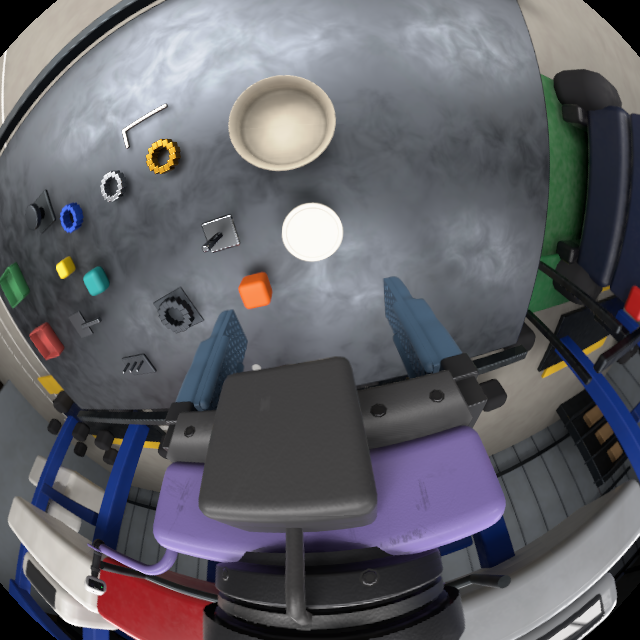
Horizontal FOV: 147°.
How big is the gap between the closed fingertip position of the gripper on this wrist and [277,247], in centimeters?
24.4

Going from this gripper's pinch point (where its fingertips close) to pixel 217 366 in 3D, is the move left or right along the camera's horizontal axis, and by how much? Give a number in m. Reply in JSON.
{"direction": "left", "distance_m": 0.044}

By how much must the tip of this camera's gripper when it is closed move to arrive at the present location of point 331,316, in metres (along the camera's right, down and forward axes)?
(0.027, -0.001, 0.292)

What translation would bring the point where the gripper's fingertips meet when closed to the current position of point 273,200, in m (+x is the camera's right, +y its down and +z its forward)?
(-0.061, -0.167, 0.169)

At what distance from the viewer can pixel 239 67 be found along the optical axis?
202mm

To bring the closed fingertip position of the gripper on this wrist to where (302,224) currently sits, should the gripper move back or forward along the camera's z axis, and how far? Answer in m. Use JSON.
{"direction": "forward", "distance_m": 0.148}

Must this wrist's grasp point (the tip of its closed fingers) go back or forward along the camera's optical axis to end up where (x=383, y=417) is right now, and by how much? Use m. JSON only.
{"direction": "back", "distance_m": 0.095}

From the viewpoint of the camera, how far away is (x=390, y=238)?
0.371 meters

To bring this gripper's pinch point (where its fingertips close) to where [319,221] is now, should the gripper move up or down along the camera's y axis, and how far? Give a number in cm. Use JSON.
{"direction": "up", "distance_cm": 12.2}

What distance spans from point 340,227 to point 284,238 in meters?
0.075

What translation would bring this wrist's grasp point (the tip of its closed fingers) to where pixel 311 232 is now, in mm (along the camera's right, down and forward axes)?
(-5, -109, 155)

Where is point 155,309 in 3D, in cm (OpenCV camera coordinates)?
(-32.1, -2.1, 41.5)

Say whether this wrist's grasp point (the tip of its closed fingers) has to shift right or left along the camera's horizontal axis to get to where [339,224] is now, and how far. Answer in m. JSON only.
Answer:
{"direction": "right", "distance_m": 0.031}

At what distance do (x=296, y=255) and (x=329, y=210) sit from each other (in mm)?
75

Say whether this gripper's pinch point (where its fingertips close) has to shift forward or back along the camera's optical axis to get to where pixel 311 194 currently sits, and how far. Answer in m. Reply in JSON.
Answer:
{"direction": "forward", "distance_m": 0.168}

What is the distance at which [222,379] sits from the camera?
119 mm

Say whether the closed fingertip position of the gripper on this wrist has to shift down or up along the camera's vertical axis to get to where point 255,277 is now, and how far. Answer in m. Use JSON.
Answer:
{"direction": "up", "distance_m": 0.060}

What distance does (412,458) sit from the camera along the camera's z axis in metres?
0.051

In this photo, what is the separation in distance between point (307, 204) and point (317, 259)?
0.077 meters

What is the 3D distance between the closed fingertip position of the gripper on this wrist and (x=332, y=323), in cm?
30.3
